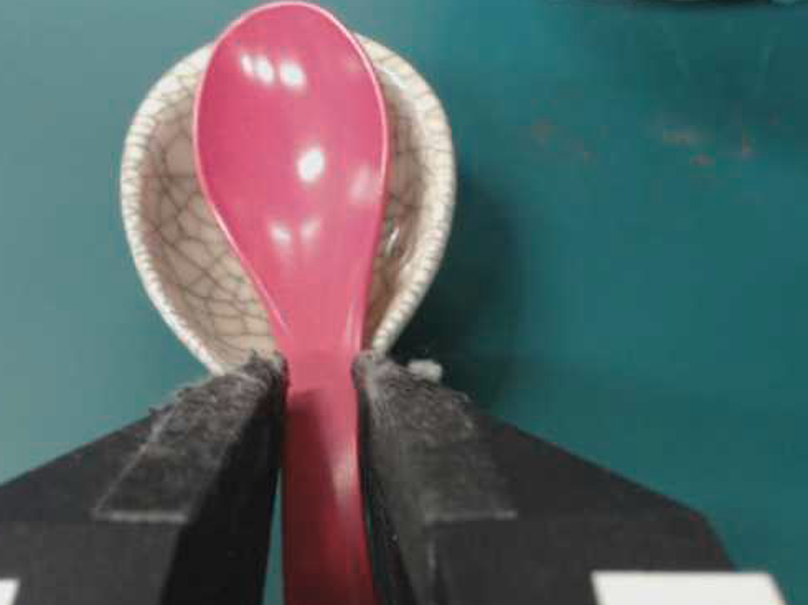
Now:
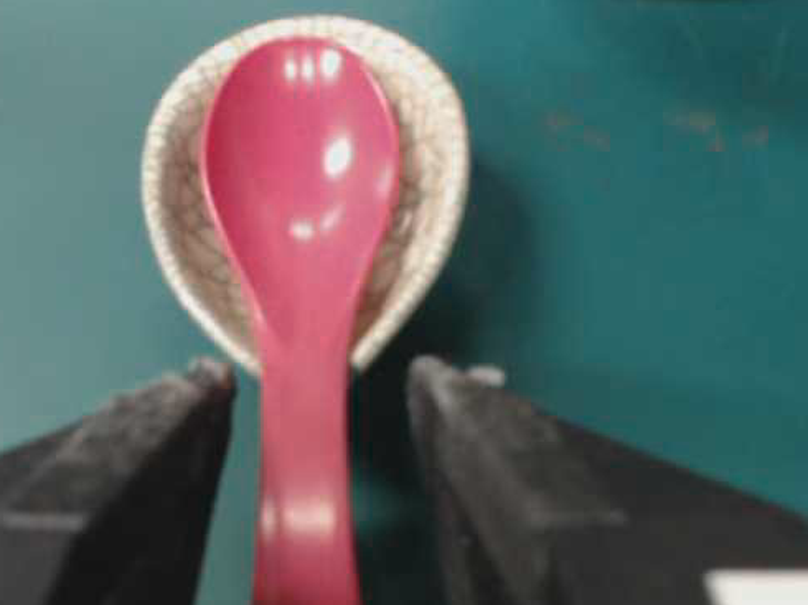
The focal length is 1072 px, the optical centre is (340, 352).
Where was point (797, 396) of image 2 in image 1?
[786, 416]
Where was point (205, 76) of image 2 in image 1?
[183, 84]
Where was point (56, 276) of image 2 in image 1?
[32, 288]
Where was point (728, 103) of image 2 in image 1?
[713, 116]
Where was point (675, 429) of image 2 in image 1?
[664, 449]
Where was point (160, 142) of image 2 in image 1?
[139, 153]
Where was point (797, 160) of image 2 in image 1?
[783, 175]
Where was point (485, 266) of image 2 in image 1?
[471, 281]
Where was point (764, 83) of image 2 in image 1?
[749, 96]
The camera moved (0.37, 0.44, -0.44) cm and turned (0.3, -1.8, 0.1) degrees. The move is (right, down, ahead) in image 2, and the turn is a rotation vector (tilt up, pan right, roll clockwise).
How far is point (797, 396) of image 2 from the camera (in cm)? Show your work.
Match in image 1: (786, 416)
Lens distortion: small
Corrected for the turn = (786, 416) rotated by (-0.3, 1.8, -0.1) degrees = (826, 422)
Shift in x = 826 − 797 = 29 px
Pixels from centre = 826 − 340 = 486 px
Depth = (focal length × move right − pixels from centre × move ahead) / shift = (1072 × 0.37 − 486 × (-0.44)) / 29 = (396.64 − (-213.84)) / 29 = 610.48 / 29 = 21.1 cm
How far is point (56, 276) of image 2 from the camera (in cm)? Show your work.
Match in image 1: (32, 288)
Lens distortion: small
Corrected for the turn = (32, 288) rotated by (-0.3, 1.8, -0.1) degrees = (68, 295)
Shift in y = 295 − 276 = 19 px
Pixels from centre = 295 − 352 = -57 px
Depth = (focal length × move down − pixels from centre × move ahead) / shift = (1072 × 0.44 − (-57) × (-0.44)) / 19 = (471.68 − 25.08) / 19 = 446.6 / 19 = 23.5 cm
